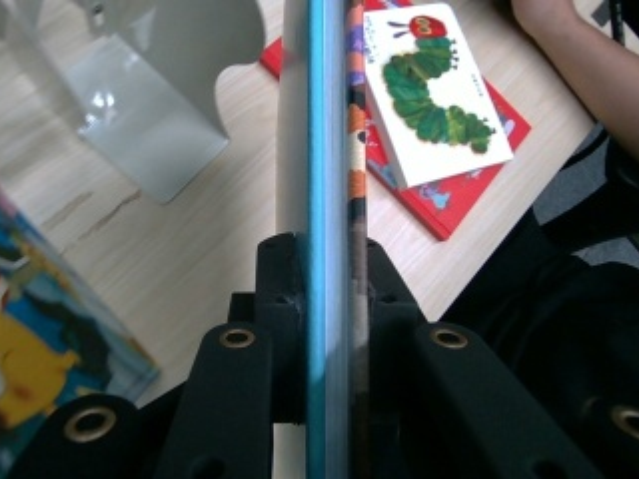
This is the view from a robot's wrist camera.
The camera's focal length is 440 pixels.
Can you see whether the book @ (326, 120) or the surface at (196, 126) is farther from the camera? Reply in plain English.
I'd go with the surface at (196, 126).
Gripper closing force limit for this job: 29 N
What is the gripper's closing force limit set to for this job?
The gripper's closing force limit is set to 29 N.
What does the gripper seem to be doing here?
It seems to be picking up or moving a book at a table.
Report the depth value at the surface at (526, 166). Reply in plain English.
That's 0.486 m.
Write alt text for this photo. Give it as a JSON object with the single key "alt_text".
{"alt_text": "A black gripper holds a thin item upright above a light wooden table with colourful picture books on it."}
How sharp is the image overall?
Somewhat soft and grainy
